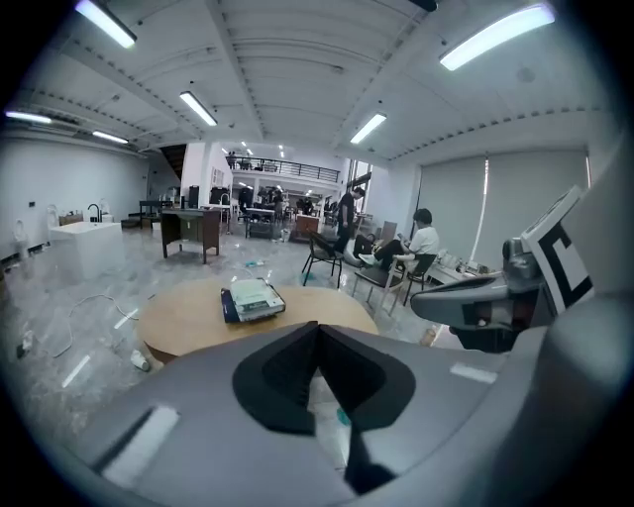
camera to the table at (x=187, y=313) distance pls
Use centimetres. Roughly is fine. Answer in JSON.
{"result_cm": 48}
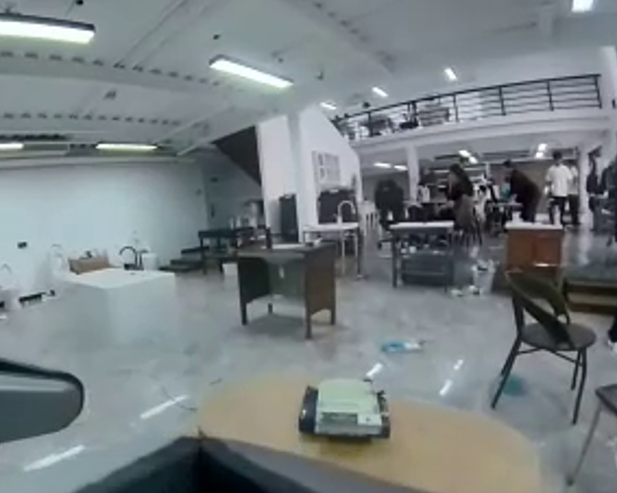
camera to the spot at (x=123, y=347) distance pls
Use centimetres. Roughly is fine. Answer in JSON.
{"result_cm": 257}
